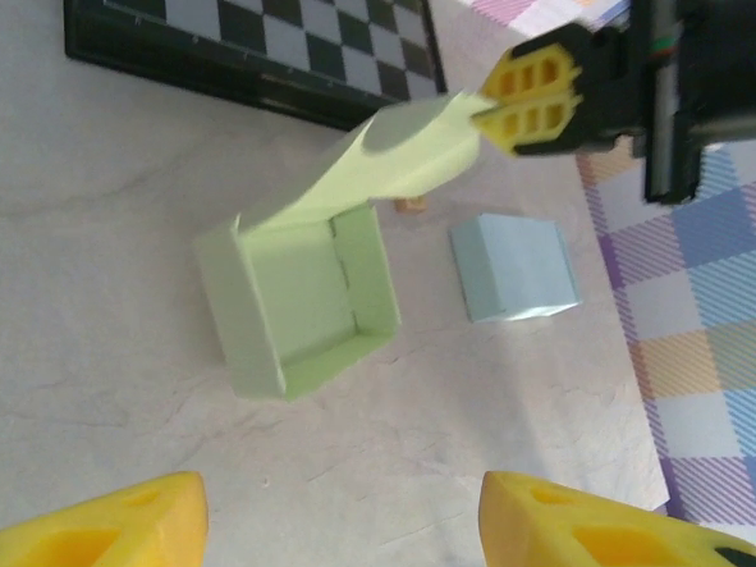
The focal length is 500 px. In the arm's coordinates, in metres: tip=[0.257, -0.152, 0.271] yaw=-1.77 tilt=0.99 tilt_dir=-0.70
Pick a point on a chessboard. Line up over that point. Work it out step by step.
Chessboard: at (328, 63)
Where the gripper would land: (78, 501)
Offset right in the picture: about 0.127 m
Offset up in the picture: about 0.356 m
Picture right, in the arm's axes = (cos(yaw), sin(yaw)) = (cos(-1.77), sin(-1.77)) = (-0.198, -0.980)
Picture up, in the arm's axes = (-sin(yaw), cos(yaw)) = (0.980, -0.198)
Move = offset right * picture right + offset up * picture up = 0.127 * (-0.198, -0.980) + 0.356 * (0.980, -0.198) = (0.324, -0.195) m
New position = tip + move = (0.257, -0.152) + (0.324, -0.195) = (0.581, -0.347) m
Distance to move = sqrt(0.324^2 + (-0.195)^2) = 0.378 m
Lined up to begin with (within 0.02 m)? 0.378 >= 0.02, so no
